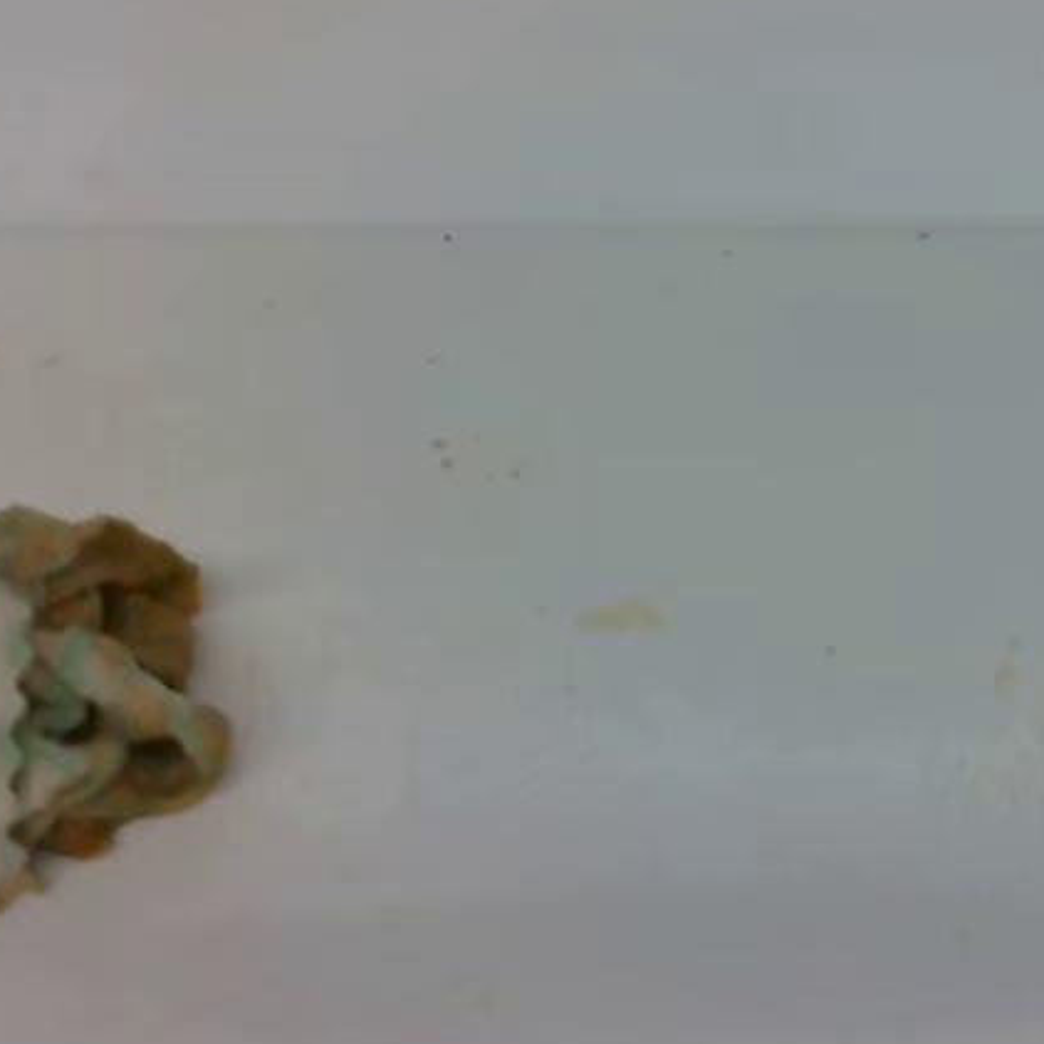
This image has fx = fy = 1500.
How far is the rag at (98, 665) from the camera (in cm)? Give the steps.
Real size ≈ 7.9 cm
Opposite edges: (98, 518), (98, 854)
Size in pixels = 854 - 518 = 336 px
Distance from the camera = focal length · real size / size in pixels = 1500 · 7.9 / 336 = 35.3 cm
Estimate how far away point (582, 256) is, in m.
0.572
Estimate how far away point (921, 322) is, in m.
0.540
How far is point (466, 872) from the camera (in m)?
0.340
